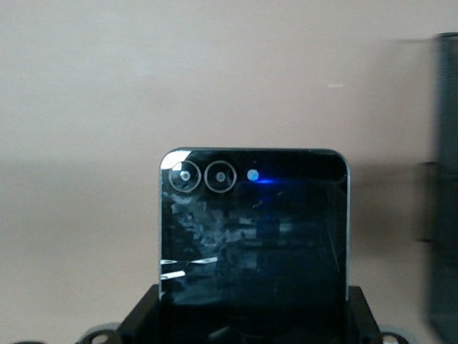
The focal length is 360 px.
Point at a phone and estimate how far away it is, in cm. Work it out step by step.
Position in the image: (256, 219)
Edges: (160, 254), (346, 256)
Apparent span = √((346 − 160)² + (256 − 254)²) = 186 px
True span ≈ 7.3 cm
Distance from the camera = focal length × true span / apparent span = 360 × 7.3 / 186 = 14.1 cm
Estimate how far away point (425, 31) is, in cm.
36.6
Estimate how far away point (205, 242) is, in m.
0.139
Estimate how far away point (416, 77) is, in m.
0.373
